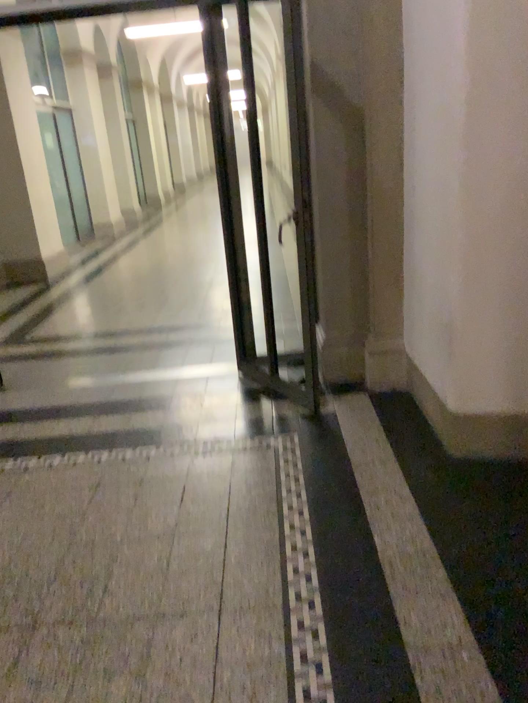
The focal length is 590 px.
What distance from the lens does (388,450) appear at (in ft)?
8.69

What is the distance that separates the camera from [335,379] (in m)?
3.44

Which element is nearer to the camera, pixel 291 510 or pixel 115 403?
pixel 291 510

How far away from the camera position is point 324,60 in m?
2.93

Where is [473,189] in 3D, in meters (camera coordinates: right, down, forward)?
(0.80, -0.59, 2.22)

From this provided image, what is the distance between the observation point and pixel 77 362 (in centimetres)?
409

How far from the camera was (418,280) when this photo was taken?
2.90 metres

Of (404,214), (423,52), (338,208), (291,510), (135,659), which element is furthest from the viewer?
(338,208)

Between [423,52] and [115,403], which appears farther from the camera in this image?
[115,403]

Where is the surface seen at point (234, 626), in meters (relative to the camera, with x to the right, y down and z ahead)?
(-0.09, 0.85, 1.77)

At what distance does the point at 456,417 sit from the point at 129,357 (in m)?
2.33

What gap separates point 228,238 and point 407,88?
1402 millimetres

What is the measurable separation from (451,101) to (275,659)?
6.40ft

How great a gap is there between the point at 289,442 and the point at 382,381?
2.68 ft

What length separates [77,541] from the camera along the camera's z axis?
2.23 metres

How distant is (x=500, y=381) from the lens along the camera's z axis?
95.9 inches

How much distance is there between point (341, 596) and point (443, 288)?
130cm

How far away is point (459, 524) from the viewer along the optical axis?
2121 mm

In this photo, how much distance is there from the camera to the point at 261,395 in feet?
10.9

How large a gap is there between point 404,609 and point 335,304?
79.4 inches

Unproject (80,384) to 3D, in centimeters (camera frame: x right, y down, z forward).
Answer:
(-116, 26, 372)

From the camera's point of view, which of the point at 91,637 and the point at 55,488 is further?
the point at 55,488

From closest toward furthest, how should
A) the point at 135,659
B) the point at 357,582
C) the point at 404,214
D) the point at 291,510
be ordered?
the point at 135,659 < the point at 357,582 < the point at 291,510 < the point at 404,214
